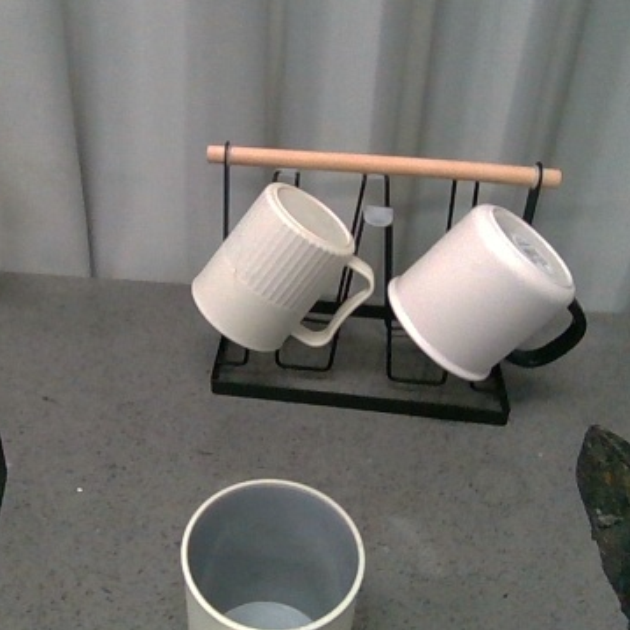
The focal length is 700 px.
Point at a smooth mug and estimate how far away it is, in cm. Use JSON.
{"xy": [483, 288], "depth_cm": 43.9}
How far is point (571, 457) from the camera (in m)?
0.489
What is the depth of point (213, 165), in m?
0.530
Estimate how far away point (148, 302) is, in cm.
66.4
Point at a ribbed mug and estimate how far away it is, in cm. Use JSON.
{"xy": [272, 265], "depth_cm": 46.8}
